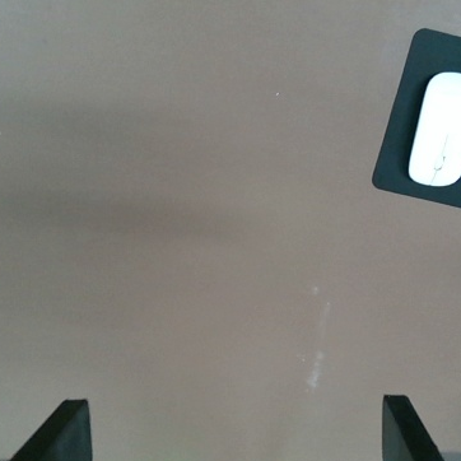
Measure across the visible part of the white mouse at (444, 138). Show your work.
Physical span ≈ 11.1 cm
Edge pixels: (434, 185), (460, 72)
Span in the image = √((460 − 434)² + (185 − 72)²) = 116 px
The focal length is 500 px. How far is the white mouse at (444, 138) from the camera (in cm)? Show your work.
Distance = focal length × physical span / span in the image = 500 × 11.1 / 116 = 47.8 cm
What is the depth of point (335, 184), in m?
0.52
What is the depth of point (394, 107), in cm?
49.5
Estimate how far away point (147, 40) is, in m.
0.48
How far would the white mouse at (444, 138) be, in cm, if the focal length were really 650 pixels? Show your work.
Distance = focal length × physical span / span in the image = 650 × 11.1 / 116 = 62.2 cm
